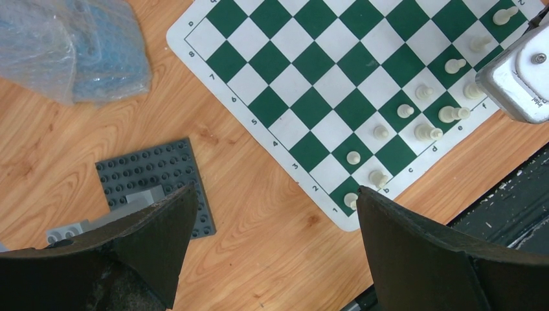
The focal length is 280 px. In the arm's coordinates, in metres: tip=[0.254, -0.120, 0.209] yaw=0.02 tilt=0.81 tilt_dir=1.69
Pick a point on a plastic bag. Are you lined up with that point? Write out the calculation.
Plastic bag: pixel (73, 56)
Going straight down, the gripper lands at: (293, 158)
Error right in the image ~ -0.196 m
Error up in the image ~ 0.097 m
Image right, in the arm's axes = (cos(yaw), sin(yaw)) = (cos(0.02), sin(0.02)) = (1.000, 0.020)
Image up, in the arm's axes = (-sin(yaw), cos(yaw)) = (-0.020, 1.000)
Move = error right * image right + error up * image up = -0.196 * (1.000, 0.020) + 0.097 * (-0.020, 1.000) = (-0.198, 0.093) m
Target = tip + move = (0.254, -0.120) + (-0.198, 0.093) = (0.056, -0.027) m
Distance to move = sqrt((-0.198)**2 + 0.093**2) = 0.219 m
Lined up (within 0.02 m)? 0.219 >= 0.02, so no
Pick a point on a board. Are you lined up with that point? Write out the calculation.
Board: pixel (311, 66)
Going straight down, the gripper lands at: (293, 158)
Error right in the image ~ 0.019 m
Error up in the image ~ 0.110 m
Image right, in the arm's axes = (cos(yaw), sin(yaw)) = (cos(0.02), sin(0.02)) = (1.000, 0.020)
Image up, in the arm's axes = (-sin(yaw), cos(yaw)) = (-0.020, 1.000)
Move = error right * image right + error up * image up = 0.019 * (1.000, 0.020) + 0.110 * (-0.020, 1.000) = (0.017, 0.110) m
Target = tip + move = (0.254, -0.120) + (0.017, 0.110) = (0.271, -0.010) m
Distance to move = sqrt(0.017**2 + 0.110**2) = 0.111 m
Lined up (within 0.02 m)? 0.111 >= 0.02, so no
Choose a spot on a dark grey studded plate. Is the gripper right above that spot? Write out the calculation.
Dark grey studded plate: pixel (162, 164)
Going straight down, the gripper lands at: (293, 158)
Error right in the image ~ -0.161 m
Error up in the image ~ -0.011 m
Image right, in the arm's axes = (cos(yaw), sin(yaw)) = (cos(0.02), sin(0.02)) = (1.000, 0.020)
Image up, in the arm's axes = (-sin(yaw), cos(yaw)) = (-0.020, 1.000)
Move = error right * image right + error up * image up = -0.161 * (1.000, 0.020) + (-0.011) * (-0.020, 1.000) = (-0.161, -0.014) m
Target = tip + move = (0.254, -0.120) + (-0.161, -0.014) = (0.093, -0.134) m
Distance to move = sqrt((-0.161)**2 + (-0.014)**2) = 0.162 m
Lined up (within 0.02 m)? 0.162 >= 0.02, so no
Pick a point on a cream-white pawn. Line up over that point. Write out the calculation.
Cream-white pawn: pixel (450, 113)
Going straight down, the gripper lands at: (293, 158)
Error right in the image ~ 0.180 m
Error up in the image ~ 0.056 m
Image right, in the arm's axes = (cos(yaw), sin(yaw)) = (cos(0.02), sin(0.02)) = (1.000, 0.020)
Image up, in the arm's axes = (-sin(yaw), cos(yaw)) = (-0.020, 1.000)
Move = error right * image right + error up * image up = 0.180 * (1.000, 0.020) + 0.056 * (-0.020, 1.000) = (0.179, 0.060) m
Target = tip + move = (0.254, -0.120) + (0.179, 0.060) = (0.433, -0.060) m
Distance to move = sqrt(0.179**2 + 0.060**2) = 0.189 m
Already lined up (within 0.02 m)? 0.189 >= 0.02, so no
